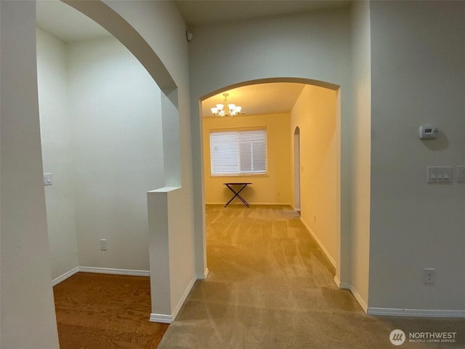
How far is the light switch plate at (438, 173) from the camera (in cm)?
161.1
